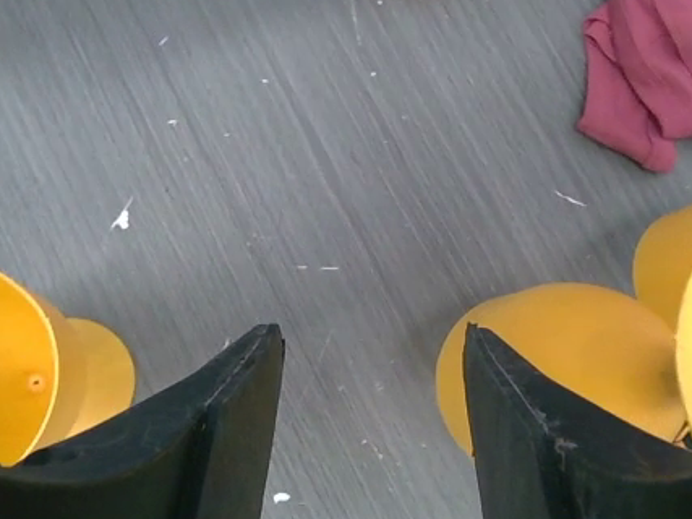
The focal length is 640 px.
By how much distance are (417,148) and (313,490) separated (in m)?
0.226

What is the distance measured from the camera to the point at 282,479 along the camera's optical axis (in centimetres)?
37.2

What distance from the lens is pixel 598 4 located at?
1.541ft

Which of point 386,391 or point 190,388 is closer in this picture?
point 190,388

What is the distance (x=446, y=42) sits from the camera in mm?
446

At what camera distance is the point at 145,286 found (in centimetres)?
38.6

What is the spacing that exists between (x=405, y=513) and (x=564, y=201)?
230 mm

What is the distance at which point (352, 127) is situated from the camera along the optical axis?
42.3 cm

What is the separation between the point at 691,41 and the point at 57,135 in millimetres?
421

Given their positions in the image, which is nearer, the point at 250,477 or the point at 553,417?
the point at 553,417

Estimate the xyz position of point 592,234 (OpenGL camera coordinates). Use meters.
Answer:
(0.170, 0.017, -0.430)

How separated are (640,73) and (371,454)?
1.048 ft

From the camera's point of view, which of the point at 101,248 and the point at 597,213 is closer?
the point at 101,248

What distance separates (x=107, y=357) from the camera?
37.1 cm

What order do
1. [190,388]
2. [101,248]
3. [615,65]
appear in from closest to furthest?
1. [190,388]
2. [101,248]
3. [615,65]

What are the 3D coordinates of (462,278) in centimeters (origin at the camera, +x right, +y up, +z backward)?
(7.6, -1.2, -41.2)

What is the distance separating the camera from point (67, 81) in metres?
0.405

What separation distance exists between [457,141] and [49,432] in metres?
0.310

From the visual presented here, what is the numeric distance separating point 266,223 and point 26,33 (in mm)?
192

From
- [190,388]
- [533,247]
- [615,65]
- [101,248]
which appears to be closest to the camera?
[190,388]

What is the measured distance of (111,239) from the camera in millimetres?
388

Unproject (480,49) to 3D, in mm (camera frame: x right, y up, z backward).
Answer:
(96, 149, -448)

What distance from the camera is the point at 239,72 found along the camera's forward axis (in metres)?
0.421
